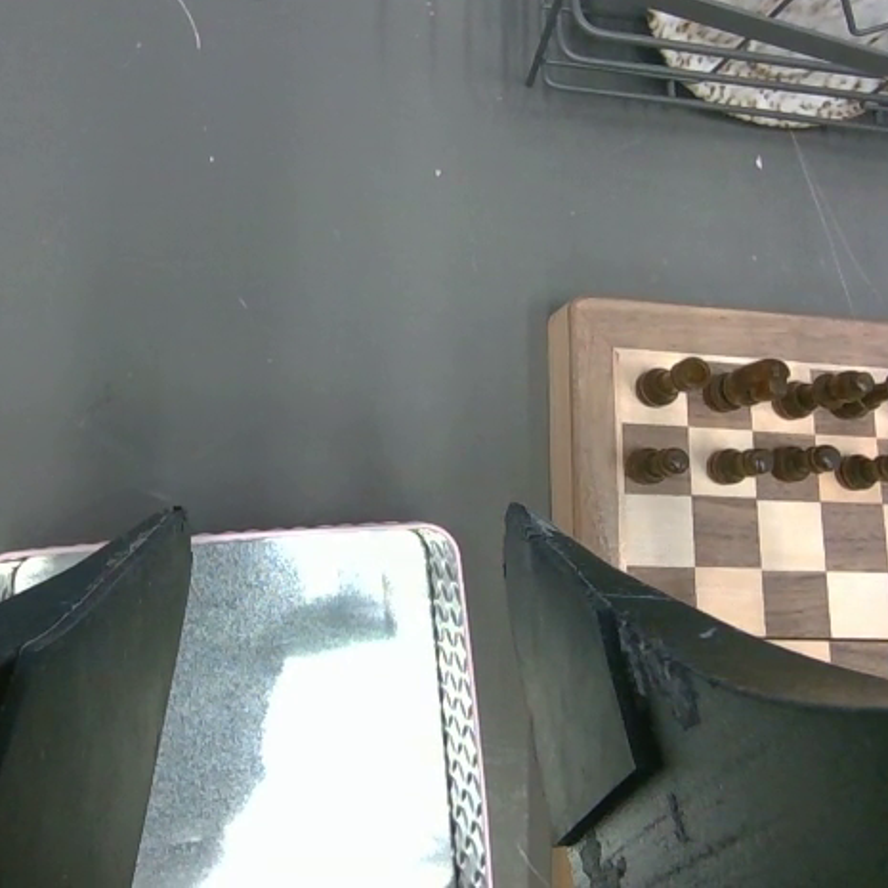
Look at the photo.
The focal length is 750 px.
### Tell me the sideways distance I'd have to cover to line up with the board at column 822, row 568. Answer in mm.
206 right

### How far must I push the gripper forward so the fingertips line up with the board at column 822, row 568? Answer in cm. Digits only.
8.0

